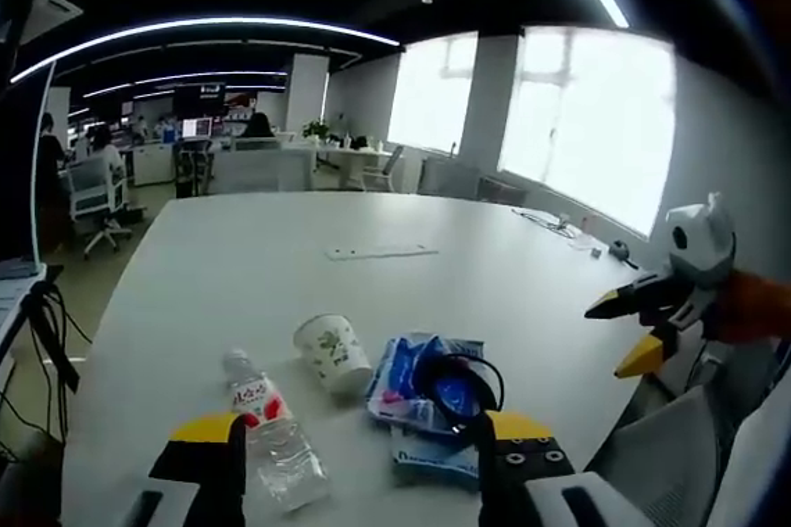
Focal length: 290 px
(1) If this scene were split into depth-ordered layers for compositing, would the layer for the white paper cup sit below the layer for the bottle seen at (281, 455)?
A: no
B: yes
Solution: B
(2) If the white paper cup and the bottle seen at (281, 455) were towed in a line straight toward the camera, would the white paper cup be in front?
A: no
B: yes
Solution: A
